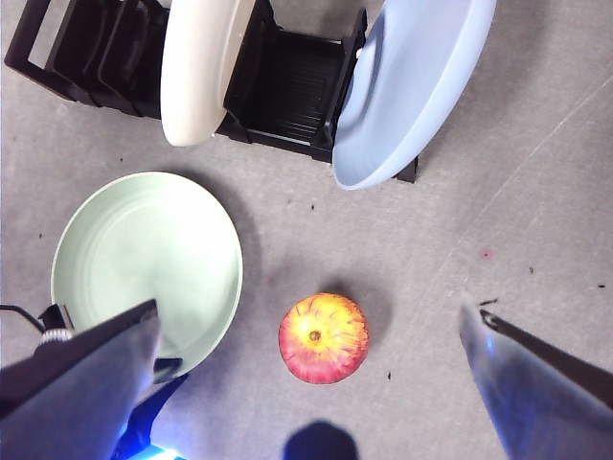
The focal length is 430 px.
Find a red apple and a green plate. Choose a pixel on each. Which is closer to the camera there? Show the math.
Red apple: pixel (325, 337), depth ≈ 32.8 cm
Green plate: pixel (145, 260), depth ≈ 43.3 cm
Compare the depths: 32.8 < 43.3
Answer: red apple
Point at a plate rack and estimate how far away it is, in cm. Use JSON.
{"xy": [288, 91], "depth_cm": 42.3}
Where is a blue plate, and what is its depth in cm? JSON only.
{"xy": [412, 86], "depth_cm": 32.1}
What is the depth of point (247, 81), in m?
0.39
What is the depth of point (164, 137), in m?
0.45
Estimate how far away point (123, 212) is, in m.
0.44
